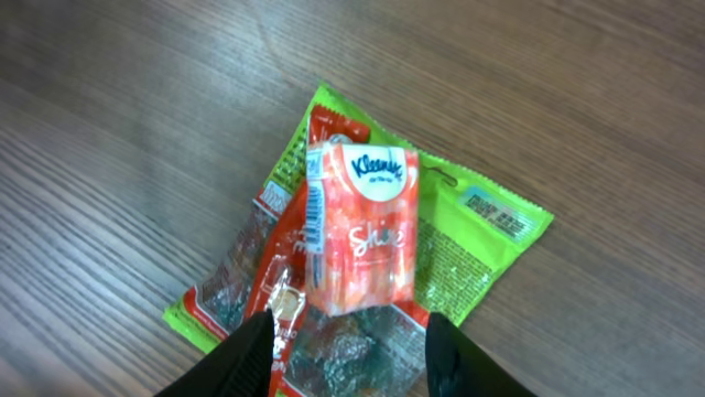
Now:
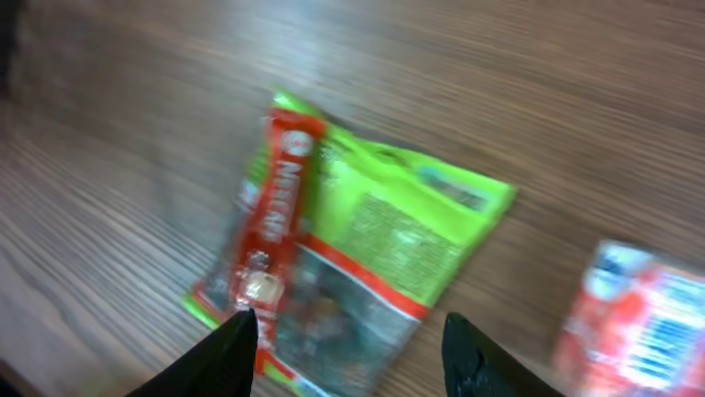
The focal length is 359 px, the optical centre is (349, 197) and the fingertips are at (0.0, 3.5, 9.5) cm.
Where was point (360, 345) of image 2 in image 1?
[380, 368]
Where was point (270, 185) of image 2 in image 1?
[302, 191]
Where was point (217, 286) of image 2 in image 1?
[216, 297]
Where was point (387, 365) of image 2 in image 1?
[406, 389]
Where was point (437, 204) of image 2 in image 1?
[475, 226]
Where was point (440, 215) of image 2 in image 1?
[477, 237]
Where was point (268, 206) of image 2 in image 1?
[301, 214]
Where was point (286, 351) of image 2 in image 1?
[298, 373]
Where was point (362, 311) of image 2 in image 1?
[387, 332]
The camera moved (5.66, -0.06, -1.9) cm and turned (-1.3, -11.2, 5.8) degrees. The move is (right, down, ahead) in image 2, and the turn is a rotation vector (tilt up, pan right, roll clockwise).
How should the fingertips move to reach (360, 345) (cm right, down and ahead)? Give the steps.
Match in image 1: (380, 368)
Lens distortion: small
Without the rotation = (380, 368) rotated by (1.3, 11.2, -5.8) degrees = (470, 357)
Disparity in x = 470 - 360 = 110 px
Pixels from centre = 470 - 349 = 121 px
Depth = (focal length × move right - pixels from centre × move ahead) / disparity = (359 × 5.66 - 121 × (-1.9)) / 110 = (2031.94 - (-229.9)) / 110 = 2261.84 / 110 = 20.6 cm
Right of the camera = (x - centre x) × depth / focal length = (360 - 349) × 20.6 / 359 = 0.6 cm
Down from the camera = (y - centre y) × depth / focal length = (345 - 197) × 20.6 / 359 = 8.5 cm
From the fingertips = (right, down, depth) - fingertips = (0.6, 8.5, 20.6) - (0.0, 3.5, 9.5) = (0.6, 5.0, 11.1) cm
Between the fingers? no
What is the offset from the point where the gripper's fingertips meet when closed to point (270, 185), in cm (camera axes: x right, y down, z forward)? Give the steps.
Match in image 1: (302, 191)
Lens distortion: small
Without the rotation = (302, 191) rotated by (1.3, 11.2, -5.8) degrees = (372, 184)
Disparity in x = 372 - 270 = 102 px
Pixels from centre = 372 - 349 = 23 px
Depth = (focal length × move right - pixels from centre × move ahead) / disparity = (359 × 5.66 - 23 × (-1.9)) / 102 = (2031.94 - (-43.7)) / 102 = 2075.64 / 102 = 20.3 cm
Right of the camera = (x - centre x) × depth / focal length = (270 - 349) × 20.3 / 359 = -4.5 cm
Down from the camera = (y - centre y) × depth / focal length = (185 - 197) × 20.3 / 359 = -0.7 cm
From the fingertips = (right, down, depth) - fingertips = (-4.5, -0.7, 20.3) - (0.0, 3.5, 9.5) = (-4.5, -4.2, 10.8) cm
Between the fingers? no
